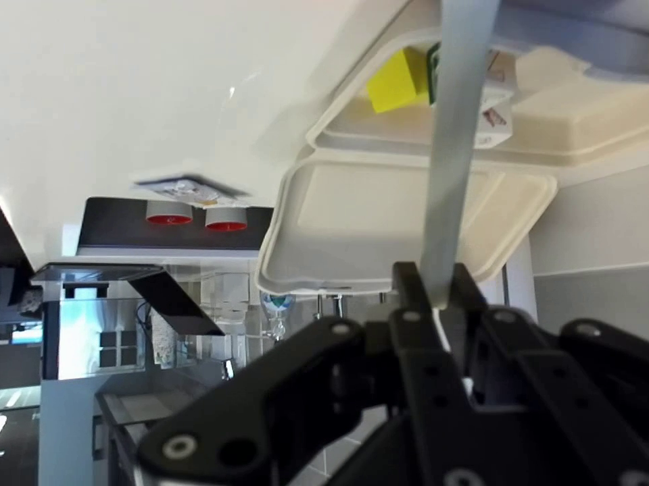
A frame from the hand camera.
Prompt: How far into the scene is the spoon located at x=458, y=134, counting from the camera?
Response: Roughly 13.3 cm.

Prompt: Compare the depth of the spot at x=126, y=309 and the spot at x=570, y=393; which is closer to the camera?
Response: The spot at x=570, y=393, it seems.

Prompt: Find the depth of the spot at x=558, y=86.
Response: It's roughly 30.2 cm from the lens.

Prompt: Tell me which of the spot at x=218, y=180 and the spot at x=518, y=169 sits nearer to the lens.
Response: That would be the spot at x=518, y=169.

